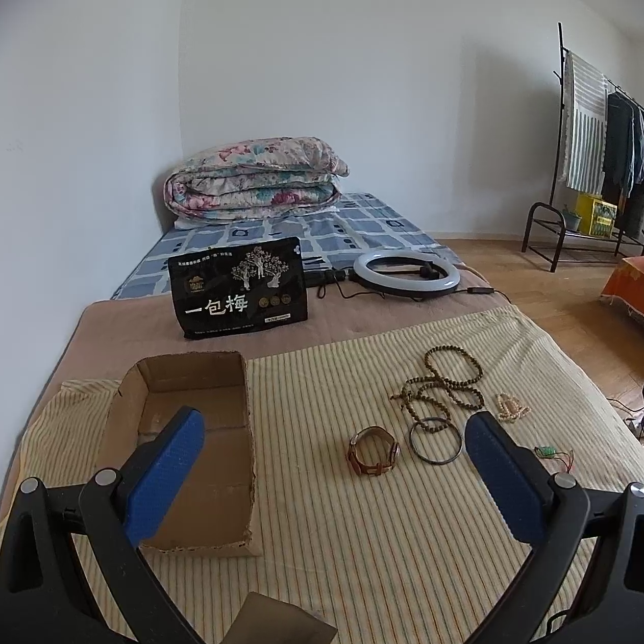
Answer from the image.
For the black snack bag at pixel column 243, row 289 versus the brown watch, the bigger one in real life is the black snack bag.
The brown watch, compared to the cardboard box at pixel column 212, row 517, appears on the right side in the image.
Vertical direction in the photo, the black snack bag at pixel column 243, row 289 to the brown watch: down.
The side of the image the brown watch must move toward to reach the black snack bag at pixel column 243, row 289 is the left.
